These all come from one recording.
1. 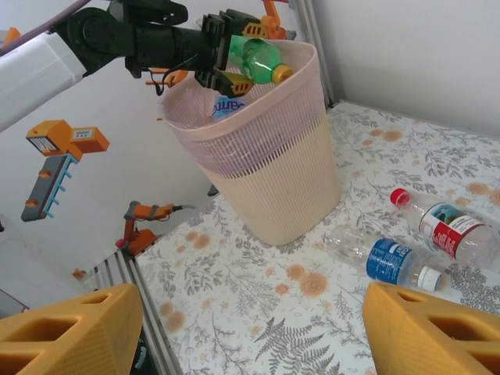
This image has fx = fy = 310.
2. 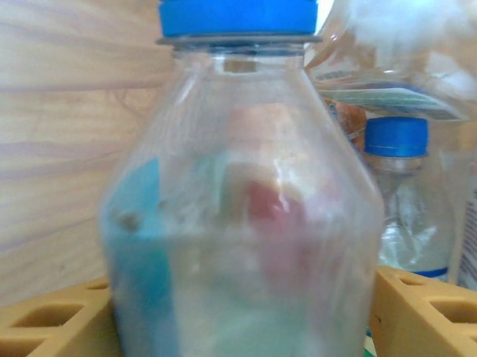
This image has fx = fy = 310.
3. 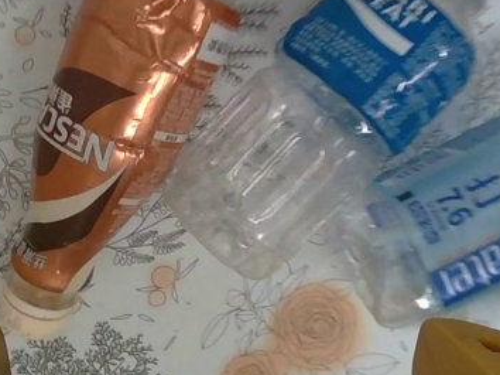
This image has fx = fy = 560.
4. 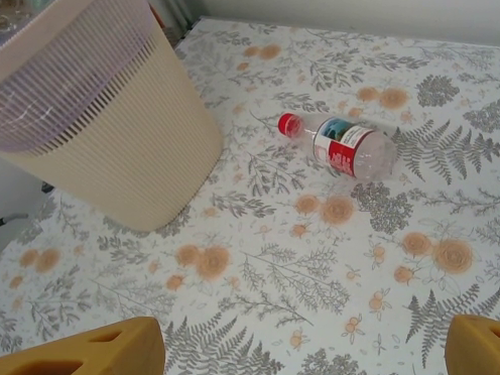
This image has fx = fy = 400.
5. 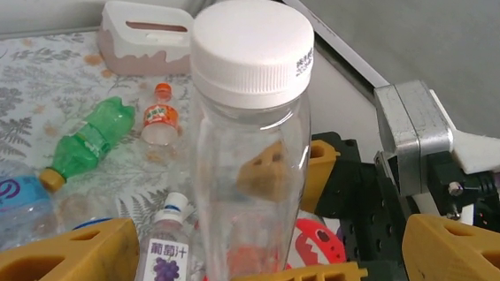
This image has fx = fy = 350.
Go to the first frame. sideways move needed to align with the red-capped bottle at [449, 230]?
27.7 cm right.
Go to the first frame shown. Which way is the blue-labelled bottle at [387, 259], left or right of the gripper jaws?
Right.
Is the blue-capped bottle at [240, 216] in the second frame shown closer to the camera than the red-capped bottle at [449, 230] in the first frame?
Yes.
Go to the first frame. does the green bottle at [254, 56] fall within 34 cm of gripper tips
No.
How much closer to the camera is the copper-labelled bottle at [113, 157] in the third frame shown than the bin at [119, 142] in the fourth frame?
23.7 cm.
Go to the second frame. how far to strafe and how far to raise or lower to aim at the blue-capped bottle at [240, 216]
0.3 cm left; 3.8 cm up.
